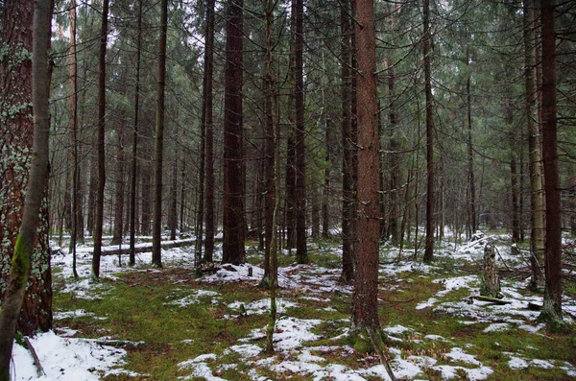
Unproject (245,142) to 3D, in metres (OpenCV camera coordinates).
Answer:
(-2.05, -2.31, 16.31)

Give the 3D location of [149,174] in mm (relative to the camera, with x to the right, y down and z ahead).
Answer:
(-10038, -1181, 24562)

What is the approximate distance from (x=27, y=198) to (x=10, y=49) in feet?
10.7

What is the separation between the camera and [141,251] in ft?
57.0

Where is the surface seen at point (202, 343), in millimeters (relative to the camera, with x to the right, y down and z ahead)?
(-1344, 2387, 5309)

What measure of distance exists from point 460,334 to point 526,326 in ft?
4.05

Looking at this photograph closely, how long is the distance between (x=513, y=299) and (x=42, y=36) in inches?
367

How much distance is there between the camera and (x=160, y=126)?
37.1 feet

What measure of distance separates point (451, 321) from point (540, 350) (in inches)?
70.6

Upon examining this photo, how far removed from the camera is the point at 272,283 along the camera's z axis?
457 cm

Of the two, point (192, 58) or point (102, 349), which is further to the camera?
point (192, 58)

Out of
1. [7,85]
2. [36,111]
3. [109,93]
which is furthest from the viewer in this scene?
[109,93]

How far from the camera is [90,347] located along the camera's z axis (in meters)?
4.51

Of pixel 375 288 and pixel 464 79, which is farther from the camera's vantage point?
pixel 464 79

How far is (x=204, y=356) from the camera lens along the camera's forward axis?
15.4ft

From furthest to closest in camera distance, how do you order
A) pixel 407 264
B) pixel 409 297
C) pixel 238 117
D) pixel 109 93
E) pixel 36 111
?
1. pixel 109 93
2. pixel 407 264
3. pixel 238 117
4. pixel 409 297
5. pixel 36 111

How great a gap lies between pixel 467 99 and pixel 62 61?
21424mm

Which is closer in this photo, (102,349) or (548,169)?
(102,349)

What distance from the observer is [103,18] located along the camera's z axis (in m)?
8.70

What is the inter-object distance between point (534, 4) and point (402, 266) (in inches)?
349

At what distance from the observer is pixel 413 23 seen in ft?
33.4

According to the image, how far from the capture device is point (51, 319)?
4.47 m

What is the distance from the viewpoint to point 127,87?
1808 cm
